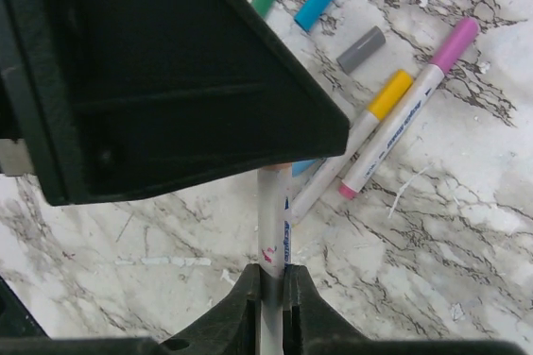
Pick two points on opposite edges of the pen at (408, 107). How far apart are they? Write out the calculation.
Actual span ≈ 12.3 cm
Edge pixels: (342, 195), (474, 20)
Apparent span = √((474 - 342)² + (195 - 20)²) = 219 px
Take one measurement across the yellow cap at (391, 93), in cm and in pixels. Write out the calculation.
Actual span ≈ 3.1 cm
Edge pixels: (374, 114), (407, 74)
Apparent span = √((407 - 374)² + (114 - 74)²) = 52 px
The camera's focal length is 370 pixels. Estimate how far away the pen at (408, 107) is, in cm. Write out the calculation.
Distance from the camera = focal length · actual span / apparent span = 370 · 12.3 / 219 = 20.8 cm
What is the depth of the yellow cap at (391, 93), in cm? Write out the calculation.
Distance from the camera = focal length · actual span / apparent span = 370 · 3.1 / 52 = 22.1 cm
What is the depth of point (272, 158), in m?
0.115
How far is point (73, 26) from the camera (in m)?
0.080
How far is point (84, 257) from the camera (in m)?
0.317
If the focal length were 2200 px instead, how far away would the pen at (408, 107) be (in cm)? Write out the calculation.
Distance from the camera = focal length · actual span / apparent span = 2200 · 12.3 / 219 = 123.6 cm
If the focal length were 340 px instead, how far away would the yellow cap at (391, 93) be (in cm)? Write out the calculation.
Distance from the camera = focal length · actual span / apparent span = 340 · 3.1 / 52 = 20.3 cm
